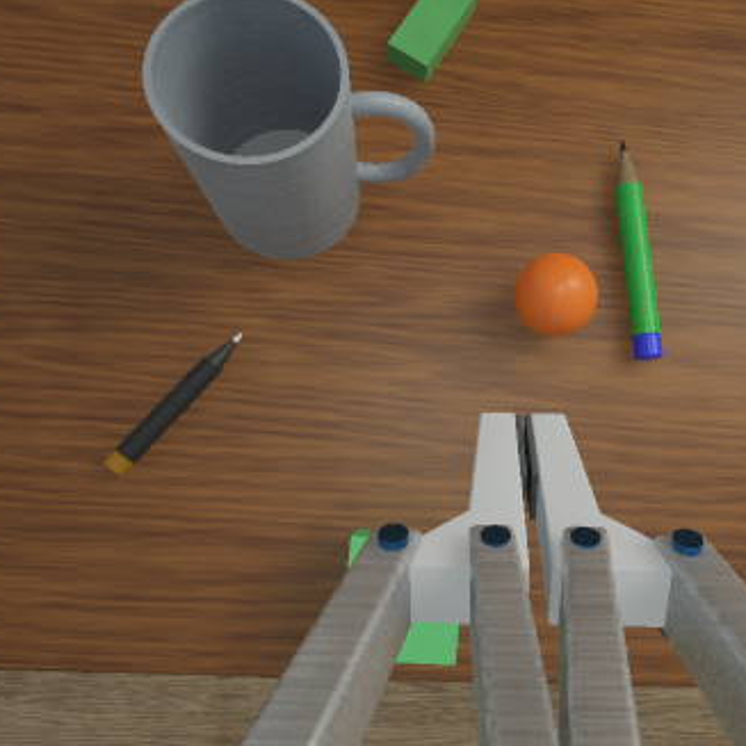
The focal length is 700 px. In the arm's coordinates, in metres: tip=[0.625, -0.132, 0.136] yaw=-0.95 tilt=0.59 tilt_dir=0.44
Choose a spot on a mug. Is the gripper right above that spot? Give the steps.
Mug: pixel (268, 101)
Spot straight below the gripper: (442, 464)
Gap right in the image ≈ -0.095 m
Gap up in the image ≈ 0.176 m
Image right, in the arm's axes = (cos(yaw), sin(yaw)) = (cos(-0.95), sin(-0.95)) = (0.582, -0.813)
Image up, in the arm's axes = (-sin(yaw), cos(yaw)) = (0.813, 0.582)
Move = gap right * image right + gap up * image up = -0.095 * (0.582, -0.813) + 0.176 * (0.813, 0.582) = (0.088, 0.180) m
Goal = tip + move = (0.625, -0.132) + (0.088, 0.180) = (0.713, 0.048) m
Length of the move = sqrt(0.088^2 + 0.180^2) = 0.200 m
Lined up (within 0.02 m)? 0.200 >= 0.02, so no
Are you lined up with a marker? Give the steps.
Marker: pixel (169, 409)
Spot straight below the gripper: (442, 464)
Gap right in the image ≈ -0.132 m
Gap up in the image ≈ 0.023 m
Image right, in the arm's axes = (cos(yaw), sin(yaw)) = (cos(-0.95), sin(-0.95)) = (0.582, -0.813)
Image up, in the arm's axes = (-sin(yaw), cos(yaw)) = (0.813, 0.582)
Move = gap right * image right + gap up * image up = -0.132 * (0.582, -0.813) + 0.023 * (0.813, 0.582) = (-0.058, 0.121) m
Goal = tip + move = (0.625, -0.132) + (-0.058, 0.121) = (0.567, -0.011) m
Length of the move = sqrt((-0.058)^2 + 0.121^2) = 0.134 m
Lined up (within 0.02 m)? 0.134 >= 0.02, so no
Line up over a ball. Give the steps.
Ball: pixel (555, 295)
Spot straight below the gripper: (442, 464)
Gap right in the image ≈ 0.050 m
Gap up in the image ≈ 0.081 m
Image right, in the arm's axes = (cos(yaw), sin(yaw)) = (cos(-0.95), sin(-0.95)) = (0.582, -0.813)
Image up, in the arm's axes = (-sin(yaw), cos(yaw)) = (0.813, 0.582)
Move = gap right * image right + gap up * image up = 0.050 * (0.582, -0.813) + 0.081 * (0.813, 0.582) = (0.095, 0.006) m
Goal = tip + move = (0.625, -0.132) + (0.095, 0.006) = (0.720, -0.126) m
Length of the move = sqrt(0.095^2 + 0.006^2) = 0.095 m
Lined up already (within 0.02 m)? 0.095 >= 0.02, so no
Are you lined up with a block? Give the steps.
Block: pixel (432, 26)
Spot straight below the gripper: (442, 464)
Gap right in the image ≈ -0.014 m
Gap up in the image ≈ 0.240 m
Image right, in the arm's axes = (cos(yaw), sin(yaw)) = (cos(-0.95), sin(-0.95)) = (0.582, -0.813)
Image up, in the arm's axes = (-sin(yaw), cos(yaw)) = (0.813, 0.582)
Move = gap right * image right + gap up * image up = -0.014 * (0.582, -0.813) + 0.240 * (0.813, 0.582) = (0.187, 0.151) m
Goal = tip + move = (0.625, -0.132) + (0.187, 0.151) = (0.812, 0.019) m
Length of the move = sqrt(0.187^2 + 0.151^2) = 0.240 m
Lined up (within 0.02 m)? 0.240 >= 0.02, so no
